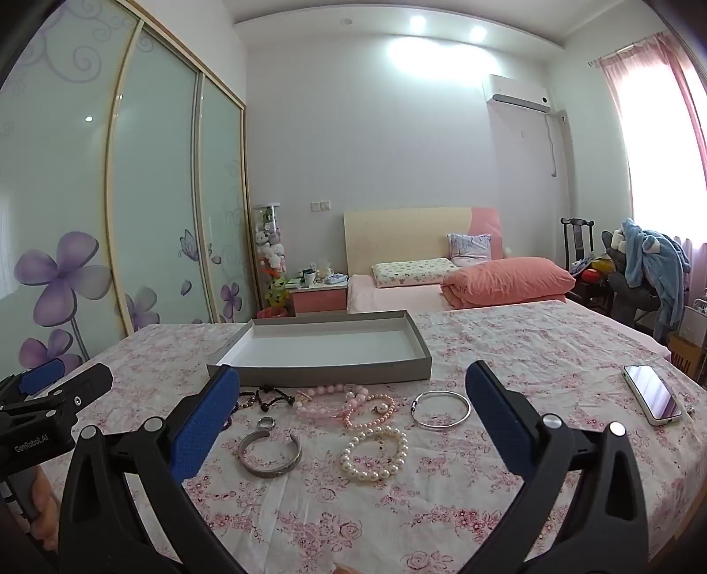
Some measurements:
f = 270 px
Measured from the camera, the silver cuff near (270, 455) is 23 cm away.
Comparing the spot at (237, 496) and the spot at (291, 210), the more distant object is the spot at (291, 210).
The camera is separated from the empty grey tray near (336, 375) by 35 cm.
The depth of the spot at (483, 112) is 212 cm.
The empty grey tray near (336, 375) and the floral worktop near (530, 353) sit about 31 cm from each other.
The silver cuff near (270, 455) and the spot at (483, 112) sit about 305 cm from each other.
